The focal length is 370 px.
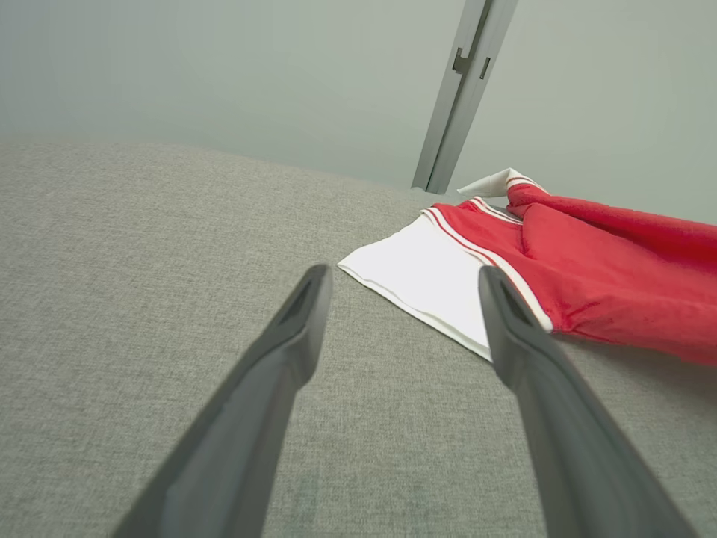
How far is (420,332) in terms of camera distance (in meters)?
0.23

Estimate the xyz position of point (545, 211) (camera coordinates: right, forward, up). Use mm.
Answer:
(193, 354, 59)

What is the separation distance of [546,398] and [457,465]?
0.13 metres

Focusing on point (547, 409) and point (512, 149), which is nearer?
point (547, 409)

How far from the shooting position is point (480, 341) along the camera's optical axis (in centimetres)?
23.0

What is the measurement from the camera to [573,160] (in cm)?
69.8

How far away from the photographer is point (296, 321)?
8.4 centimetres

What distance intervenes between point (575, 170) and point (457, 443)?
2.392ft

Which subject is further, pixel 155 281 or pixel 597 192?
pixel 597 192

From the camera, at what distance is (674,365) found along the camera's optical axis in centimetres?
24.8

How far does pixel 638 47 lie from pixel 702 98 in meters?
0.20

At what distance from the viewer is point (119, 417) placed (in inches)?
6.54

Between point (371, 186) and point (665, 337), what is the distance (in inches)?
11.78

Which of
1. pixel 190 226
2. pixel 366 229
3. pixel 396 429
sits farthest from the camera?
pixel 366 229

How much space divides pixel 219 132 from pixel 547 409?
0.70 metres

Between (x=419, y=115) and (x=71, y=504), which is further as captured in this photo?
(x=419, y=115)

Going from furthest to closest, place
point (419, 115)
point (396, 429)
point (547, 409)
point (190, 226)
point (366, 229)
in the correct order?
point (419, 115), point (366, 229), point (190, 226), point (396, 429), point (547, 409)

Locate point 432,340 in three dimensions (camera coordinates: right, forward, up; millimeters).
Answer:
(47, 227, -45)

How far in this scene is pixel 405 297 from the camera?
249 mm

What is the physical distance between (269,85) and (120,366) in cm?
54.8

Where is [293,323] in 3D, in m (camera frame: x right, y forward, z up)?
(-0.014, 0.084, -0.012)

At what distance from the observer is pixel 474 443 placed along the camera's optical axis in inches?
7.15

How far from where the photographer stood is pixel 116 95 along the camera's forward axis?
60.7 centimetres
